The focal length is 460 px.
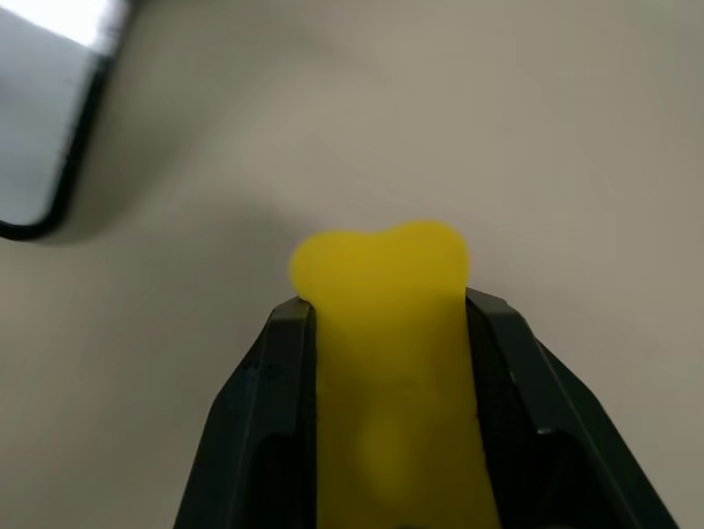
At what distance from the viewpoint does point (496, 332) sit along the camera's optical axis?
7.5 centimetres

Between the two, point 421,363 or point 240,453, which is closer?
point 240,453

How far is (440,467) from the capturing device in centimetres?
7.6

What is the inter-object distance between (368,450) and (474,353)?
0.03 metres

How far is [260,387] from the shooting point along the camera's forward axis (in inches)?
2.58

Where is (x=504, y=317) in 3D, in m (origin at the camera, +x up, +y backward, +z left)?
(-0.009, -0.079, -0.026)

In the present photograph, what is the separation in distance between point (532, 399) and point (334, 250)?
0.156ft

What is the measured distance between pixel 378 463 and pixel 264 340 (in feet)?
0.09

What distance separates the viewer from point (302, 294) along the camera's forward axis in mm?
90

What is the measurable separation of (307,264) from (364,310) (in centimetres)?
1.6

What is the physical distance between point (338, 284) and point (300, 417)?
3.4cm

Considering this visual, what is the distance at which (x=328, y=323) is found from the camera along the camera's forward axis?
0.09 metres

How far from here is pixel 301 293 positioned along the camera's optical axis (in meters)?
0.09

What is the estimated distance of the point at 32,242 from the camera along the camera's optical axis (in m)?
0.14

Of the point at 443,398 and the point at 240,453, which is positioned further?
the point at 443,398

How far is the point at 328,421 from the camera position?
81mm

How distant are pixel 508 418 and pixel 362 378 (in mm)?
26

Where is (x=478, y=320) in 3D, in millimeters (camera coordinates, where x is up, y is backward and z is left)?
(-10, -82, -23)

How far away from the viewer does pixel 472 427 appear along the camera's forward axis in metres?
0.08

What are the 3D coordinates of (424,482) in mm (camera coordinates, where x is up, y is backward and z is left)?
(-36, -74, -12)
